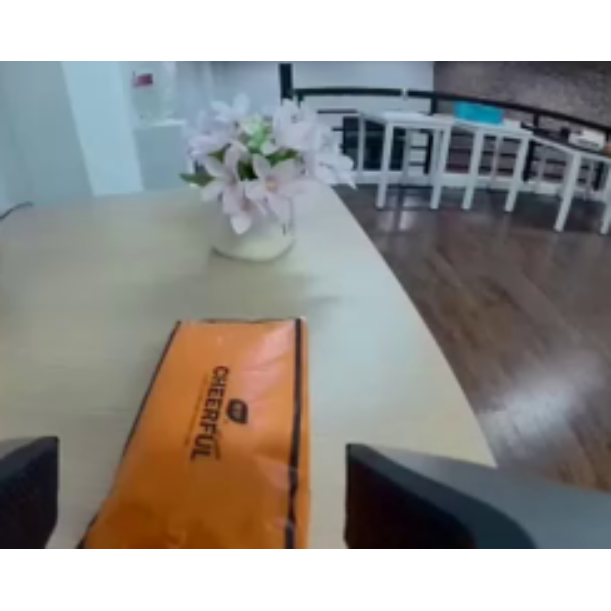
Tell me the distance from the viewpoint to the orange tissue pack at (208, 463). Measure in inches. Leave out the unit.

4.6

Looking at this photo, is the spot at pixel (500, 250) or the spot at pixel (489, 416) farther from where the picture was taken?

spot at pixel (500, 250)

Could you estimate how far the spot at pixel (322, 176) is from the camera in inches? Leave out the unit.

13.3

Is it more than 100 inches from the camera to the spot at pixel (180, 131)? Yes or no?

No

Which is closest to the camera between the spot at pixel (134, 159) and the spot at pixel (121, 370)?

spot at pixel (121, 370)

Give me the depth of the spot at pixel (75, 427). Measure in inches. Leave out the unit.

7.5

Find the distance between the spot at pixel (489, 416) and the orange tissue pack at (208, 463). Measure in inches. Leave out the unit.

48.8

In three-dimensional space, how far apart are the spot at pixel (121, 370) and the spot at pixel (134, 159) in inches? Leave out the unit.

57.8

